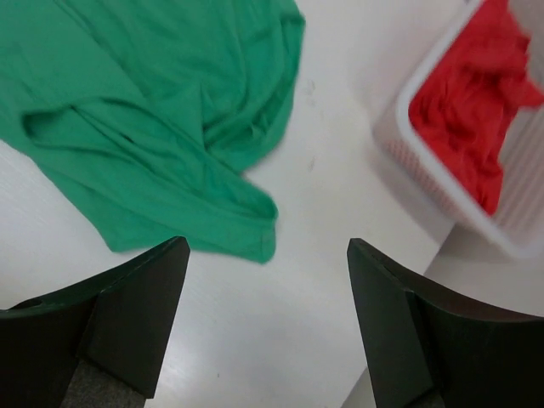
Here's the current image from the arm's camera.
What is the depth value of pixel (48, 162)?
In this image, the depth of pixel (48, 162) is roughly 30.9 cm.
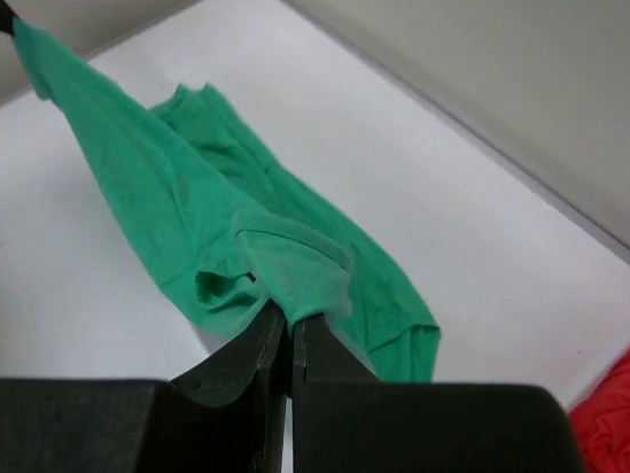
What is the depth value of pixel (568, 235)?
In this image, the depth of pixel (568, 235) is roughly 57.7 cm.
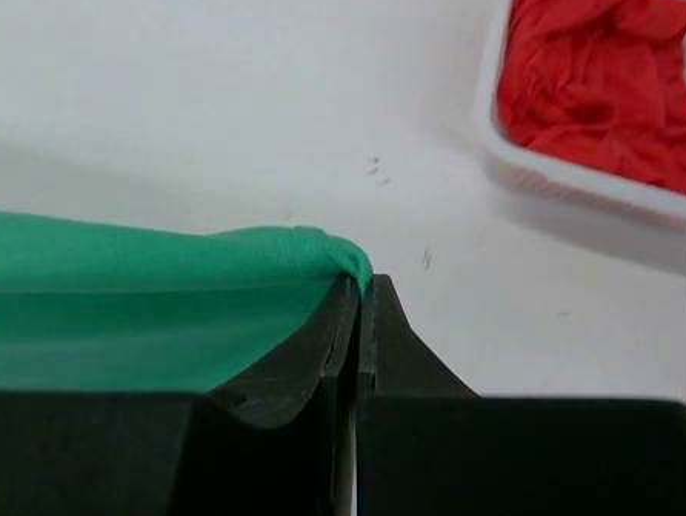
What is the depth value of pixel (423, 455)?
In this image, the depth of pixel (423, 455) is roughly 3.2 cm.
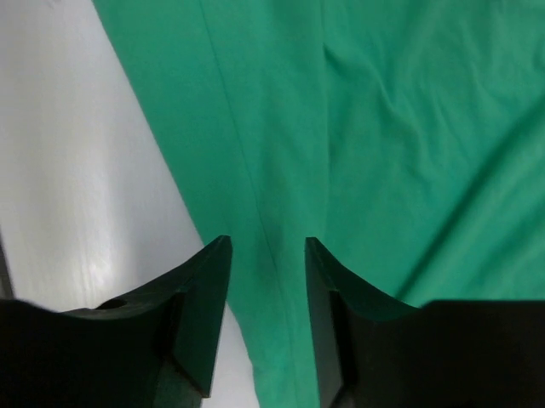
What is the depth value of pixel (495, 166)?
In this image, the depth of pixel (495, 166) is roughly 22.0 cm.
